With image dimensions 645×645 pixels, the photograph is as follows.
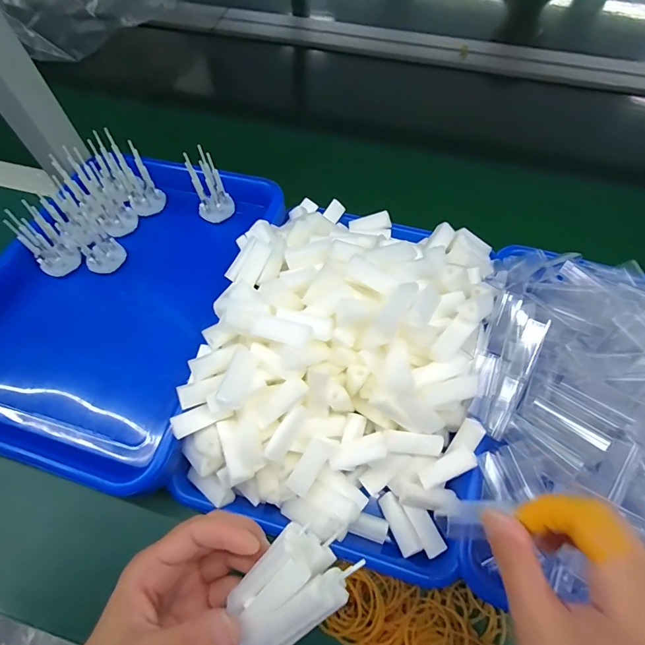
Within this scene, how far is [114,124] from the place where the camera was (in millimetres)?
926

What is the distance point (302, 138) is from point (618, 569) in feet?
5.04

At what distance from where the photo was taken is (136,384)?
516mm

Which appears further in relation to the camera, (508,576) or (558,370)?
(558,370)

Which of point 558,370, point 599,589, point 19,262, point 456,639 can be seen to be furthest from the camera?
point 19,262

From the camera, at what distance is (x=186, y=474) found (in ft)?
1.07

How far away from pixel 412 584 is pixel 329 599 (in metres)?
0.13

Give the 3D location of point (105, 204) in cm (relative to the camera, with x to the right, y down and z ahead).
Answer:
(-23.9, -12.9, 43.0)

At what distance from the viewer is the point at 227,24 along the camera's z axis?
76.6 centimetres

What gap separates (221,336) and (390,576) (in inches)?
9.01

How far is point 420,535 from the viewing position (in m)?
0.30

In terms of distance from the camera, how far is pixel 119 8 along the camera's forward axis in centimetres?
69.2

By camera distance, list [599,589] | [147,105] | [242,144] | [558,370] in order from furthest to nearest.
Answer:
[242,144] → [147,105] → [558,370] → [599,589]

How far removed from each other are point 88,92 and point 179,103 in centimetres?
27.8

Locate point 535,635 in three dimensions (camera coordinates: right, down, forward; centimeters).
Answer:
(10.5, 15.3, 19.2)

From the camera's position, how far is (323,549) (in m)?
0.23

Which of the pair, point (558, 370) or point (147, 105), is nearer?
point (558, 370)

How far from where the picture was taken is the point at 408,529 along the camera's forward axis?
1.008ft

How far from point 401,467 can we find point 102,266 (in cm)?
35.3

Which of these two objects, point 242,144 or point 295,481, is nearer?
point 295,481

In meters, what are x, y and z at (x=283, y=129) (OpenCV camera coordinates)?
(-0.138, -0.691, 1.401)

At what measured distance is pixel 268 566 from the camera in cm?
21.3

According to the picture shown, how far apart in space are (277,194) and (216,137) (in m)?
0.98
